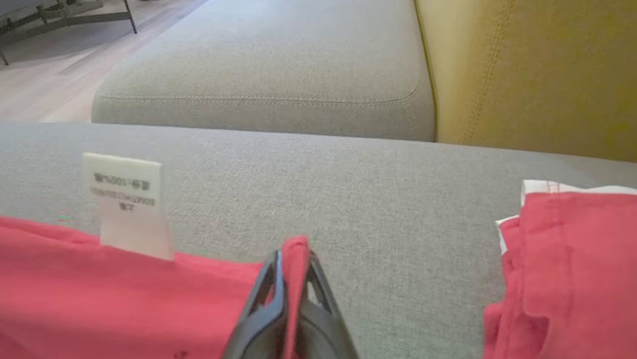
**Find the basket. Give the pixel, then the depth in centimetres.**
The camera can't see the basket from here.

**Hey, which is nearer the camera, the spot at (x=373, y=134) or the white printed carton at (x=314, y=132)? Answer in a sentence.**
I can't find the white printed carton in this picture.

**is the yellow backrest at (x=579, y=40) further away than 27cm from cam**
yes

